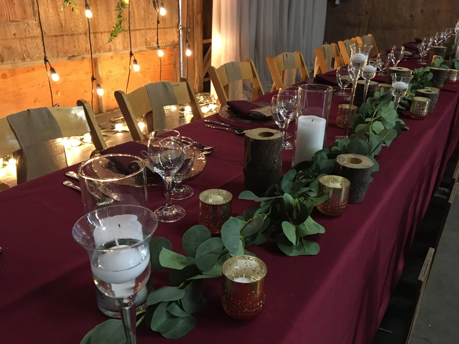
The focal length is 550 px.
Can you tell whether the clear glass cylinder vase at (310, 121) is broader than 0.04 metres?
(A) No
(B) Yes
B
what length is the wine glass at (167, 167)
(A) 0.7 metres
(B) 0.2 metres
(C) 0.4 metres
(D) 1.2 metres
B
At what distance from the camera does the clear glass cylinder vase at (310, 121) appear?
(A) 1.3 metres
(B) 2.5 metres
(C) 0.7 metres
A
Is the wooden log candle holder at (262, 159) the larger one, or is the tall stemmed candle holder at (356, 71)?
(A) the wooden log candle holder
(B) the tall stemmed candle holder
B
The gold tinted glass votive at (243, 286): how long? Round it.
0.1 metres
I need to know which is nearer the camera, the tall stemmed candle holder at (356, 71) or the gold charger plate at (193, 173).
(A) the gold charger plate
(B) the tall stemmed candle holder
A
How much does the clear glass cylinder vase at (310, 121) measure along its longest side?
(A) 0.2 metres
(B) 0.6 metres
(C) 0.1 metres
(D) 0.3 metres
A
